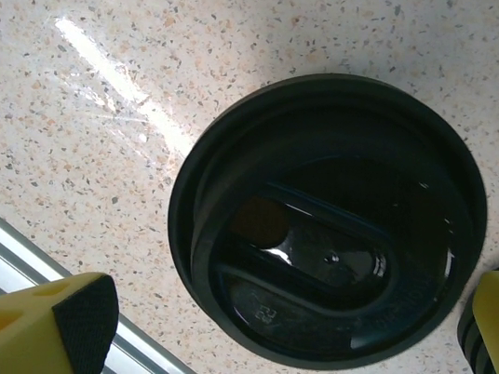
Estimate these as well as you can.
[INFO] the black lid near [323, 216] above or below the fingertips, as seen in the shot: above
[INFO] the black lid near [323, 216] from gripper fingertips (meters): 0.022
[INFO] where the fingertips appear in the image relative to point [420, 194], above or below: below
